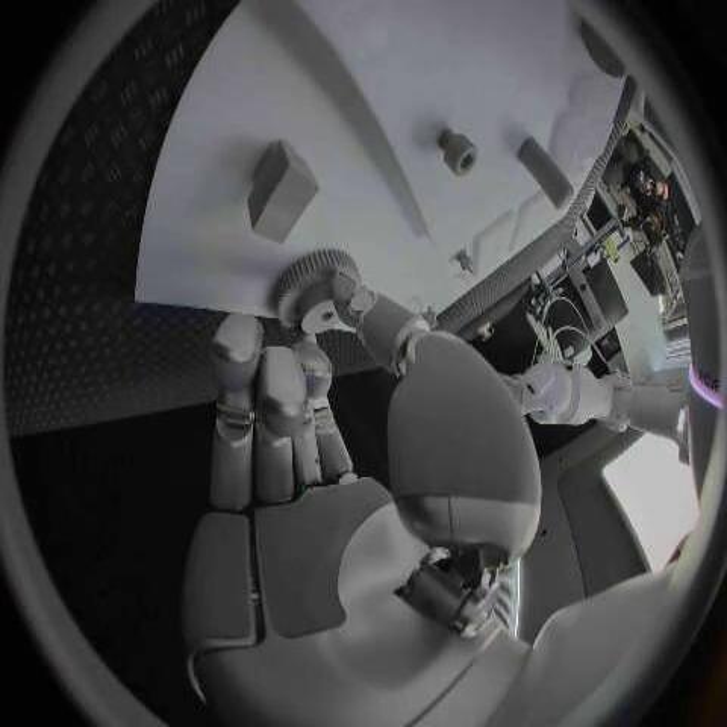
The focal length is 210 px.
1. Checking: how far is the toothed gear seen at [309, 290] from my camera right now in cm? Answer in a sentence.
The toothed gear seen at [309, 290] sits 11.4 cm from the camera.
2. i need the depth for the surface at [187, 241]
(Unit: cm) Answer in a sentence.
Relative to the camera, the surface at [187, 241] sits at a depth of 6.4 cm.
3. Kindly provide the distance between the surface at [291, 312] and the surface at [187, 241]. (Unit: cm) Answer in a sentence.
The distance of the surface at [291, 312] from the surface at [187, 241] is about 7.0 cm.
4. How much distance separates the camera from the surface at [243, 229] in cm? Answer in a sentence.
Looking through the camera, the surface at [243, 229] is about 7.7 cm away.
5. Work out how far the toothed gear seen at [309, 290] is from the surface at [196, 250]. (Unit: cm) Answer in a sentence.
As the crow flies, the toothed gear seen at [309, 290] to the surface at [196, 250] is 6.4 cm.
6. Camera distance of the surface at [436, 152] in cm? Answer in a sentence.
From the viewpoint of this photo, the surface at [436, 152] is 7.1 cm away.
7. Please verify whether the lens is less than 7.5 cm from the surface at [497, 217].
no
